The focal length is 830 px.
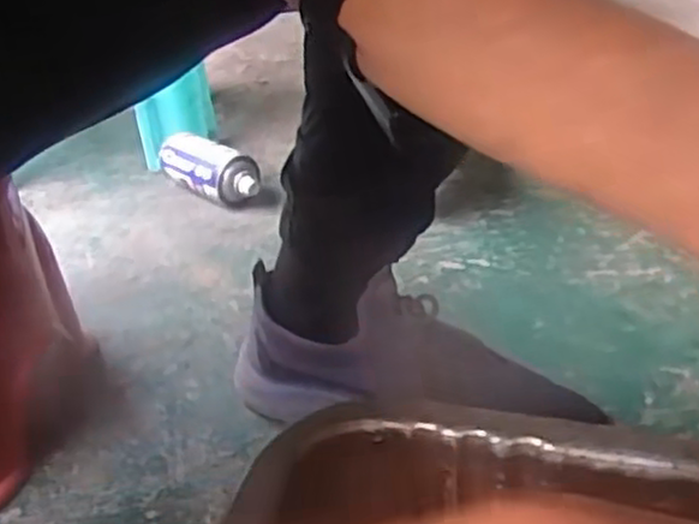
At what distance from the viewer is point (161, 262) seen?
2.807ft

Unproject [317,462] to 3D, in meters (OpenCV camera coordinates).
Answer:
(-0.017, 0.100, 0.420)

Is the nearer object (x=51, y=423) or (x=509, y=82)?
(x=509, y=82)

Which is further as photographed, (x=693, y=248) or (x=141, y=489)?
(x=141, y=489)

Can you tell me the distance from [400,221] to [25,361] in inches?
11.46

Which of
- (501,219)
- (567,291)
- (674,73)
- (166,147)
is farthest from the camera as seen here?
(166,147)

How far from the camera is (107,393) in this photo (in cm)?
66.5

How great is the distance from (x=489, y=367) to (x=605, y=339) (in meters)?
0.161

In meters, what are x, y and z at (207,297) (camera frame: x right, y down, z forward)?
(-0.137, 0.034, 0.786)

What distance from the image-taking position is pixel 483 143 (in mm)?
301

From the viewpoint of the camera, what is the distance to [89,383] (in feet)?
2.219

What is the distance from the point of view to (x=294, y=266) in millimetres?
574

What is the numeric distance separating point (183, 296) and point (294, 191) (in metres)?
0.274

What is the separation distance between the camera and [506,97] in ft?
0.933

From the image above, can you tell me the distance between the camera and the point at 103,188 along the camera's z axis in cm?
106.7

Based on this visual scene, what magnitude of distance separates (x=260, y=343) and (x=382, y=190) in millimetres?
145

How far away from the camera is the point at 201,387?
2.168ft

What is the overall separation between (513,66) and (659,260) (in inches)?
22.99

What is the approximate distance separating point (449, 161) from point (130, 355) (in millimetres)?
329

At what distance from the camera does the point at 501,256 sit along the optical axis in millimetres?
824

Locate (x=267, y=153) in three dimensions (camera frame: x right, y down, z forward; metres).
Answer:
(-0.117, -0.154, 1.157)

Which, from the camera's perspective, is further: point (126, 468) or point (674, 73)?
point (126, 468)

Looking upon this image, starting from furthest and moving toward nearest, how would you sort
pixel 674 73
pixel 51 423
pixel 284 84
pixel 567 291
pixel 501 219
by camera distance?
pixel 284 84, pixel 501 219, pixel 567 291, pixel 51 423, pixel 674 73
